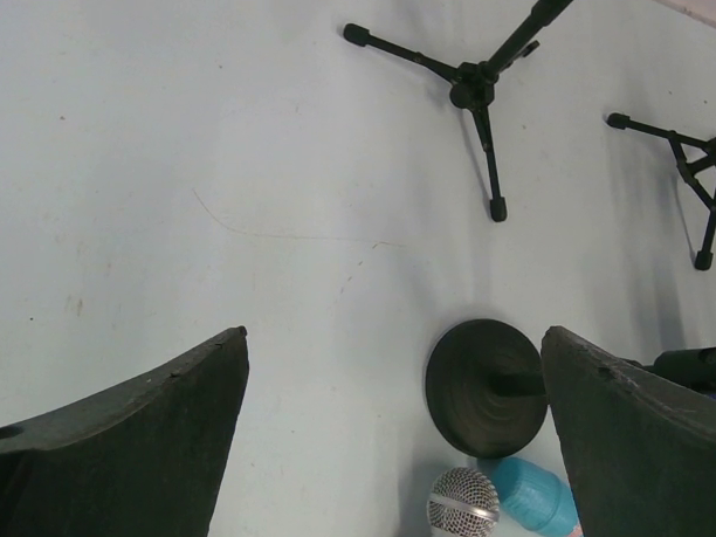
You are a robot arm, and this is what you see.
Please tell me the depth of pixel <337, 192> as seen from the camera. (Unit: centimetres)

~40.2 centimetres

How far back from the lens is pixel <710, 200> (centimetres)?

~51.3 centimetres

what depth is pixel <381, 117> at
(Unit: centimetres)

~43.5 centimetres

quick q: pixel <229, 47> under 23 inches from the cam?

Yes

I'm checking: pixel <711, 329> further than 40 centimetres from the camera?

Yes

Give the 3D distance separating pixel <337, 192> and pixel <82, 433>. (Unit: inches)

~13.3 inches

